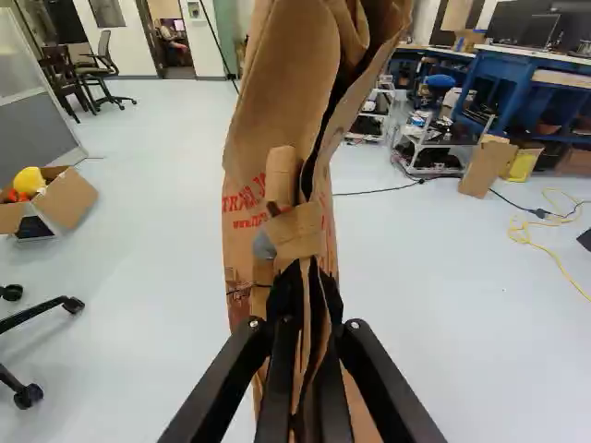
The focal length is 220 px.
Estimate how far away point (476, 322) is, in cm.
105.1
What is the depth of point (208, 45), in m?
5.09
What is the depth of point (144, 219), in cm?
155.1
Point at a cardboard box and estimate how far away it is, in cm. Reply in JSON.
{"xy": [493, 156], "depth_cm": 171.6}
